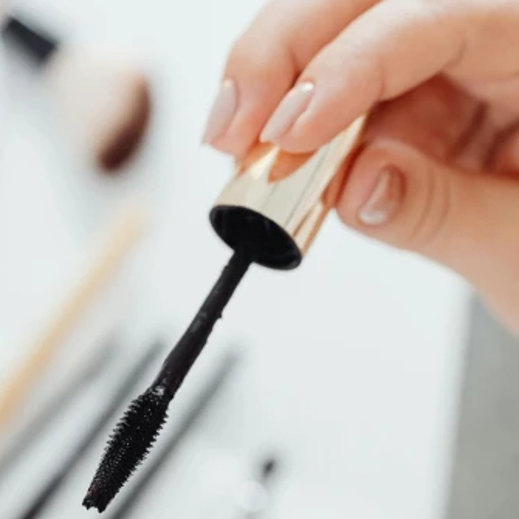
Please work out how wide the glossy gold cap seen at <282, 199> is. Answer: 2.1 cm
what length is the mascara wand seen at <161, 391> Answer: 5.8 cm
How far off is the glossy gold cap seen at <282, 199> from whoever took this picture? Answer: 30.7 cm
